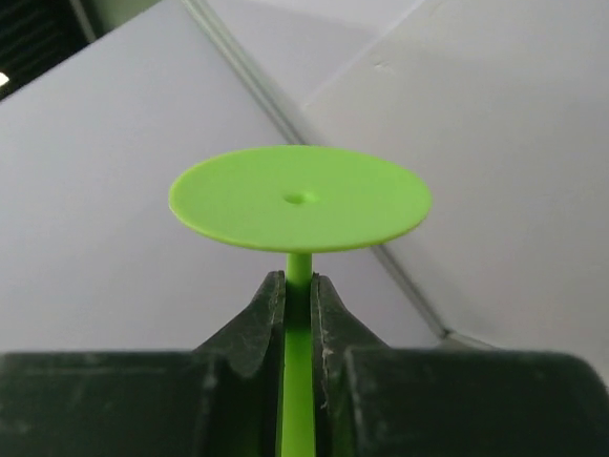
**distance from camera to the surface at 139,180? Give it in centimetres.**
78.4 cm

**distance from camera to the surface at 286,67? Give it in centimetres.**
72.6 cm

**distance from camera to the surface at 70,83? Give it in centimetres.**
74.7 cm

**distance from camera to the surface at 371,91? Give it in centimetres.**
57.8 cm

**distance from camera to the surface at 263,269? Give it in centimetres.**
86.2 cm

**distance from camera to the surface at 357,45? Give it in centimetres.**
53.4 cm

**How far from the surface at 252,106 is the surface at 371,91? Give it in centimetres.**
34.3 cm

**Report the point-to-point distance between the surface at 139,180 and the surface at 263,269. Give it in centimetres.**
29.9 cm

